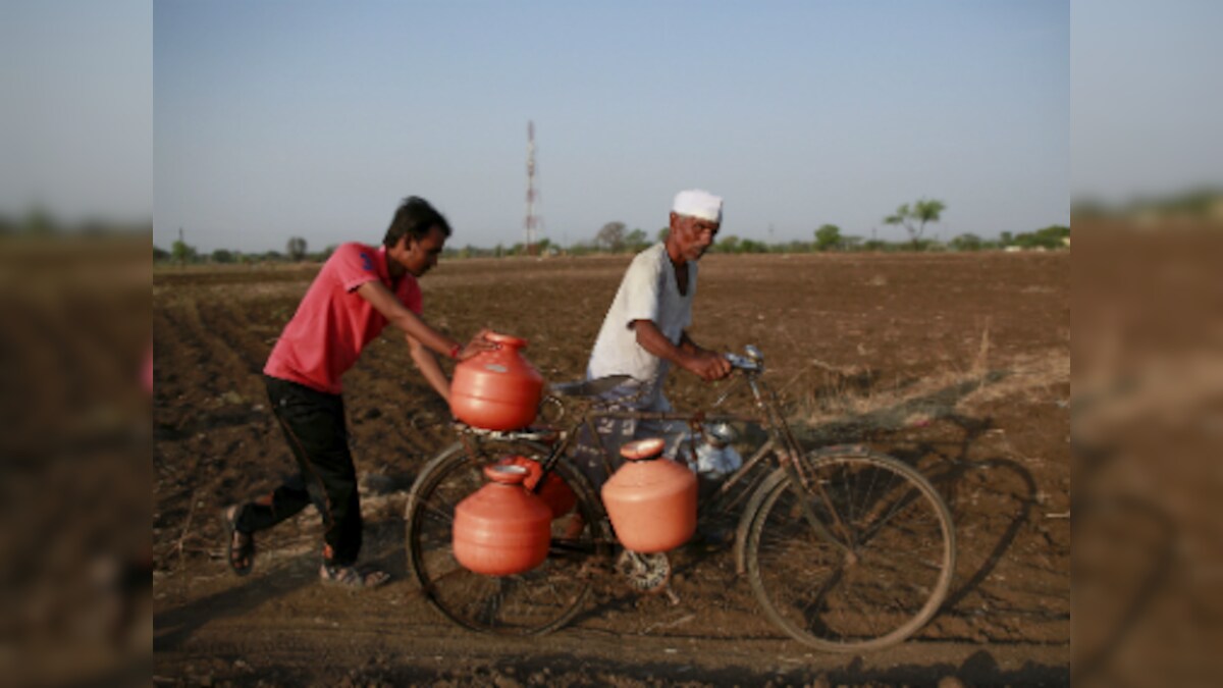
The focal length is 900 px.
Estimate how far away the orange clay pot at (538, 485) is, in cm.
375.0
